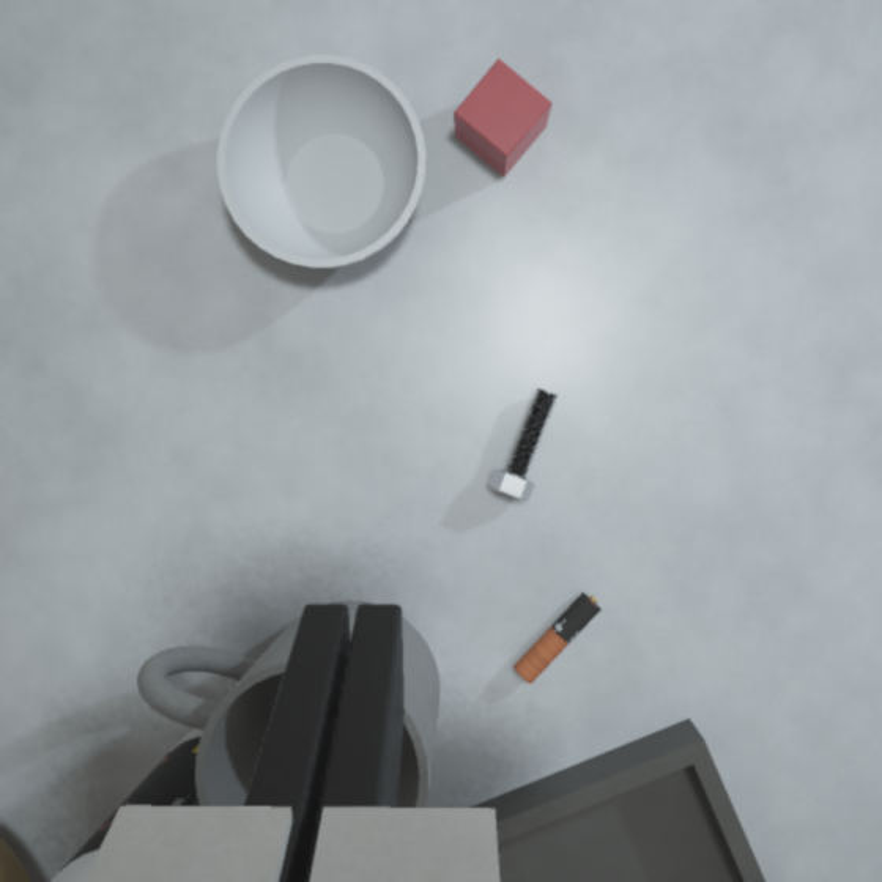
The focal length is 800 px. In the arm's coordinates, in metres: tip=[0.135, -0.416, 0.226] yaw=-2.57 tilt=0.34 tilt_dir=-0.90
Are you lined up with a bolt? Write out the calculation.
Bolt: at (525, 451)
Going straight down, the gripper lands at: (435, 498)
Offset right in the image ≈ 0.038 m
Offset up in the image ≈ 0.022 m
Image right, in the arm's axes = (cos(yaw), sin(yaw)) = (cos(-2.57), sin(-2.57)) = (-0.841, -0.541)
Image up, in the arm's axes = (-sin(yaw), cos(yaw)) = (0.541, -0.841)
Move = offset right × image right + offset up × image up = 0.038 × (-0.841, -0.541) + 0.022 × (0.541, -0.841) = (-0.020, -0.039) m
Target = tip + move = (0.135, -0.416) + (-0.020, -0.039) = (0.115, -0.455) m
Distance to move = √((-0.020)² + (-0.039)²) = 0.044 m
Lined up (within 0.02 m)? 0.044 ≥ 0.02, so no
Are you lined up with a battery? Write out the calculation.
Battery: at (556, 637)
Going straight down, the gripper lands at: (435, 498)
Offset right in the image ≈ 0.052 m
Offset up in the image ≈ -0.056 m
Image right, in the arm's axes = (cos(yaw), sin(yaw)) = (cos(-2.57), sin(-2.57)) = (-0.841, -0.541)
Image up, in the arm's axes = (-sin(yaw), cos(yaw)) = (0.541, -0.841)
Move = offset right × image right + offset up × image up = 0.052 × (-0.841, -0.541) + (-0.056) × (0.541, -0.841) = (-0.074, 0.019) m
Target = tip + move = (0.135, -0.416) + (-0.074, 0.019) = (0.061, -0.397) m
Distance to move = √((-0.074)² + 0.019²) = 0.076 m
Lined up (within 0.02 m)? 0.076 ≥ 0.02, so no
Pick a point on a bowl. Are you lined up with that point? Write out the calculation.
Bowl: at (322, 161)
Going straight down, the gripper lands at: (435, 498)
Offset right in the image ≈ -0.048 m
Offset up in the image ≈ 0.143 m
Image right, in the arm's axes = (cos(yaw), sin(yaw)) = (cos(-2.57), sin(-2.57)) = (-0.841, -0.541)
Image up, in the arm's axes = (-sin(yaw), cos(yaw)) = (0.541, -0.841)
Move = offset right × image right + offset up × image up = -0.048 × (-0.841, -0.541) + 0.143 × (0.541, -0.841) = (0.118, -0.094) m
Target = tip + move = (0.135, -0.416) + (0.118, -0.094) = (0.253, -0.510) m
Distance to move = √(0.118² + (-0.094)²) = 0.151 m
Lined up (within 0.02 m)? 0.151 ≥ 0.02, so no
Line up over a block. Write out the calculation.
Block: at (501, 117)
Going straight down, the gripper lands at: (435, 498)
Offset right in the image ≈ 0.027 m
Offset up in the image ≈ 0.153 m
Image right, in the arm's axes = (cos(yaw), sin(yaw)) = (cos(-2.57), sin(-2.57)) = (-0.841, -0.541)
Image up, in the arm's axes = (-sin(yaw), cos(yaw)) = (0.541, -0.841)
Move = offset right × image right + offset up × image up = 0.027 × (-0.841, -0.541) + 0.153 × (0.541, -0.841) = (0.060, -0.143) m
Target = tip + move = (0.135, -0.416) + (0.060, -0.143) = (0.195, -0.559) m
Distance to move = √(0.060² + (-0.143)²) = 0.155 m
Lined up before moving (within 0.02 m)? 0.155 ≥ 0.02, so no
